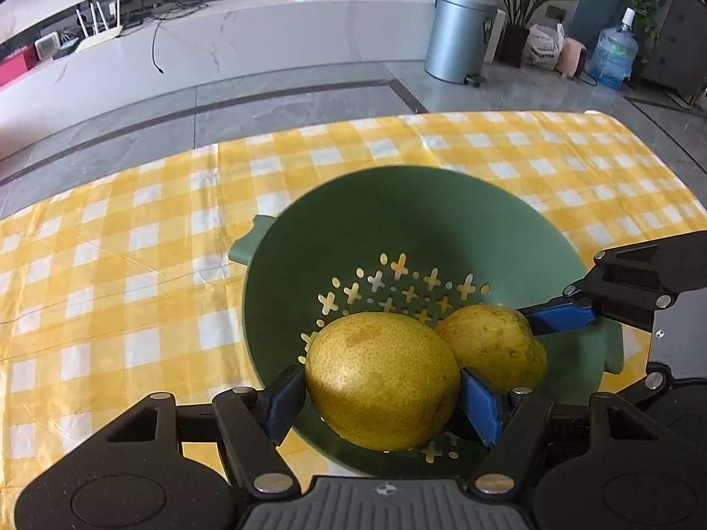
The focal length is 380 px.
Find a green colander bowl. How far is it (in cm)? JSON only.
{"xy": [418, 242], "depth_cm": 27.4}
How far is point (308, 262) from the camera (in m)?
0.235
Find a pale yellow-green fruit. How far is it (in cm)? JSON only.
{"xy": [382, 378], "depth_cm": 12.2}
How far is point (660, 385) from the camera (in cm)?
9.9
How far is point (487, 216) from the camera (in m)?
0.249
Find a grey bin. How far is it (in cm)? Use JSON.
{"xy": [466, 14], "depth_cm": 115.5}
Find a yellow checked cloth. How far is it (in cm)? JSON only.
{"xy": [110, 287], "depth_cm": 25.0}
